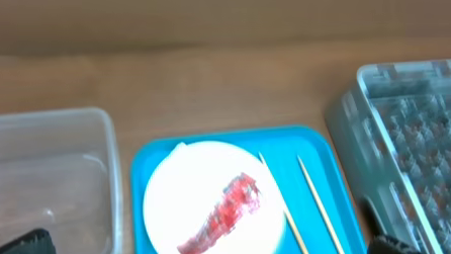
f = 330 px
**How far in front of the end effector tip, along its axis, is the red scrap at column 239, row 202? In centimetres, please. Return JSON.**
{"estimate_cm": 27.3}

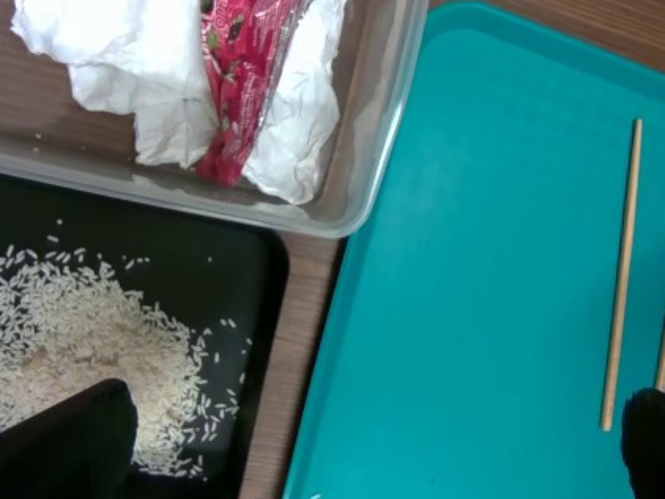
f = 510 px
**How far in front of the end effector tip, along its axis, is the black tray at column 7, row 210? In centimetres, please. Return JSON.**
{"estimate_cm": 19.7}

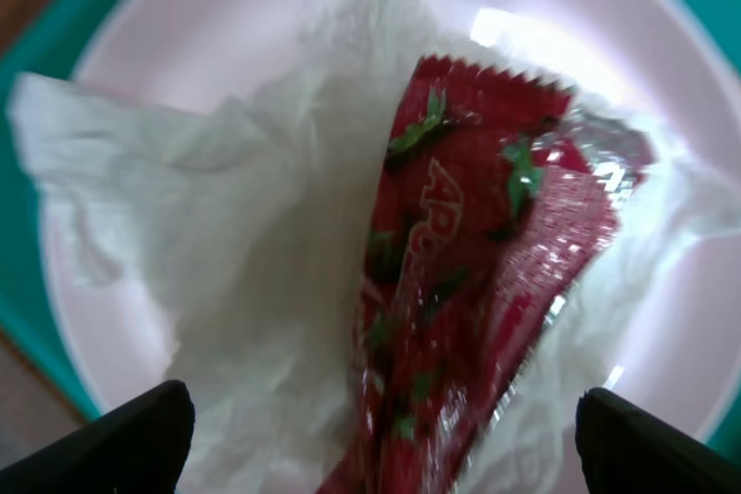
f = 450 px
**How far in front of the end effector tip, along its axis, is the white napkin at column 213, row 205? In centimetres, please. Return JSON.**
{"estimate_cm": 5.1}

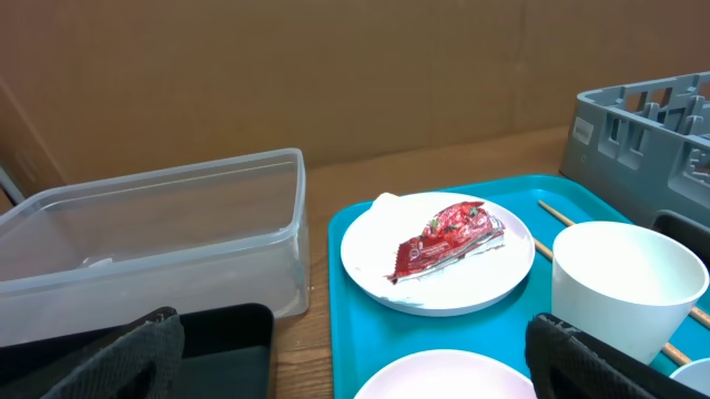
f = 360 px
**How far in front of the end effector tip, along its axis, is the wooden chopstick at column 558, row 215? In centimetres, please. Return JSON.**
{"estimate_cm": 27.6}

